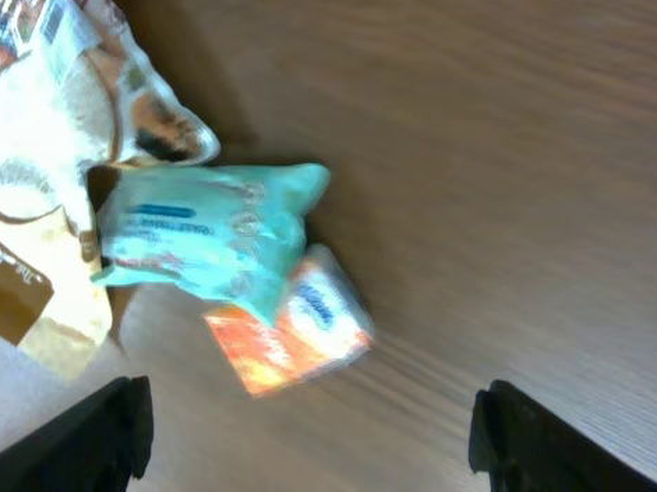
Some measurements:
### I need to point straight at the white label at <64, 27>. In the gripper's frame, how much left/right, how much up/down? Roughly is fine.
You'd move 13 cm left and 8 cm up.

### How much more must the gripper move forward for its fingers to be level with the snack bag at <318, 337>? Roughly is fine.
11 cm forward.

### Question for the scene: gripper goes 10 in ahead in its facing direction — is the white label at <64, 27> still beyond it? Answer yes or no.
no

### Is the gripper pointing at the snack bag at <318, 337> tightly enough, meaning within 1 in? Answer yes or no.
no

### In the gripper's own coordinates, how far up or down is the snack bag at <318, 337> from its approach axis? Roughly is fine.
It's 7 cm down.

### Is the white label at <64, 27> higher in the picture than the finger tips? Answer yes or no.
Yes.

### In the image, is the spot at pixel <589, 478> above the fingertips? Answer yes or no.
No.

